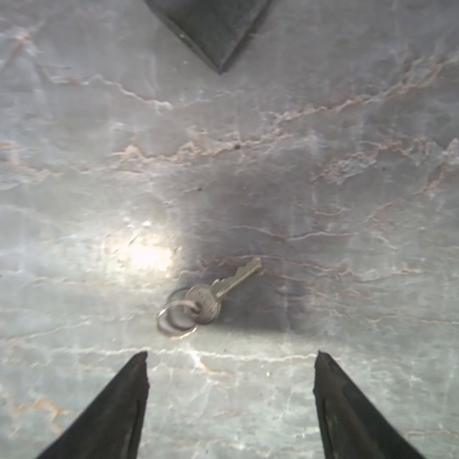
How far forward until the jaws are level with the loose key at (209, 302), in centimetres?
3 cm
